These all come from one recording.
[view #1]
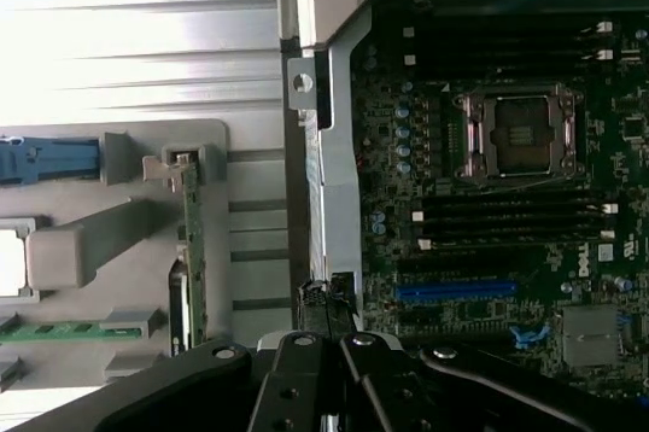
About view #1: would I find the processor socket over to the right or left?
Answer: Right
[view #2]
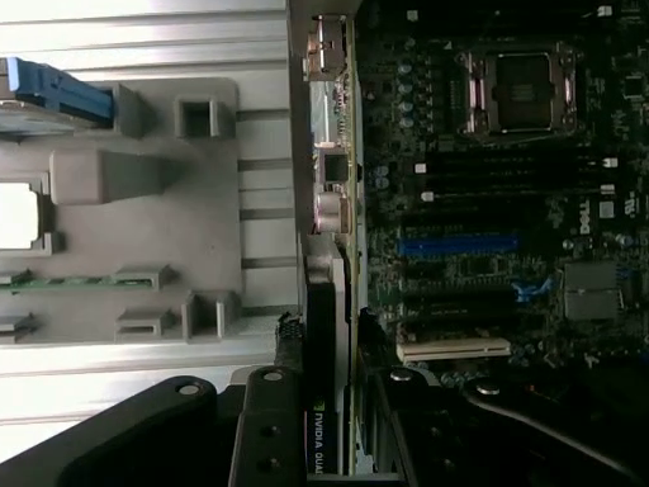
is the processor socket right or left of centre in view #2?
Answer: Right
